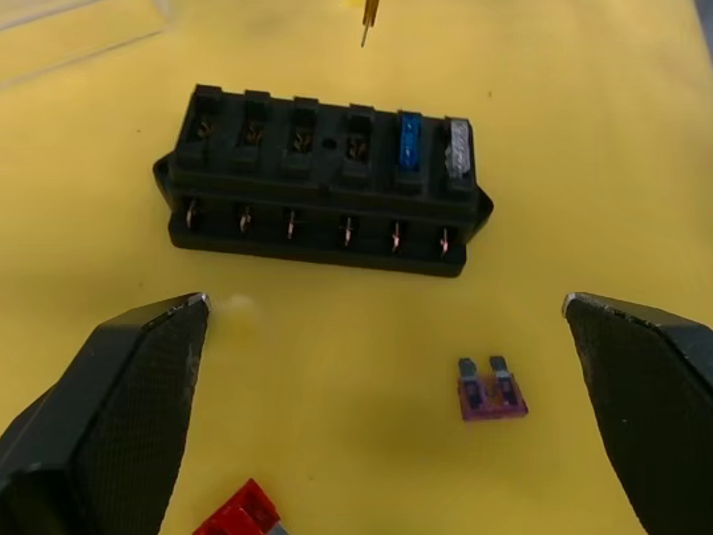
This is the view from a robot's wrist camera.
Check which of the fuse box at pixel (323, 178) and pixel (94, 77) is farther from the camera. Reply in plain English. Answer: Of the fuse box at pixel (323, 178) and pixel (94, 77), the one with the larger depth is pixel (94, 77).
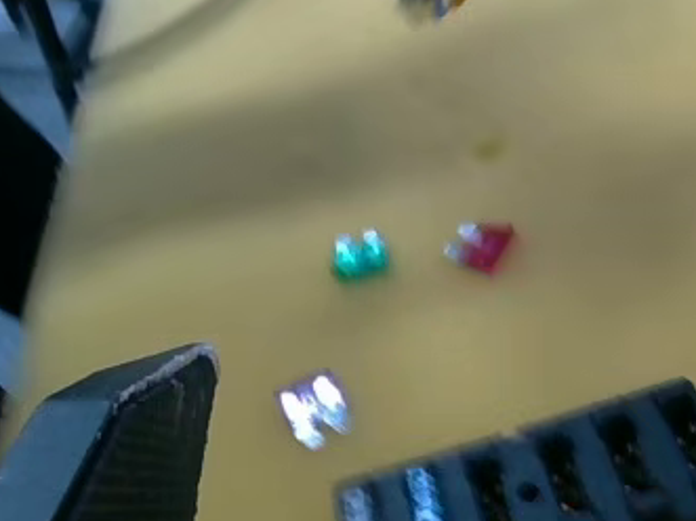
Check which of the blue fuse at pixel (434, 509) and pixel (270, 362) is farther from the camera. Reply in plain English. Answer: Of the blue fuse at pixel (434, 509) and pixel (270, 362), the one with the larger depth is pixel (270, 362).
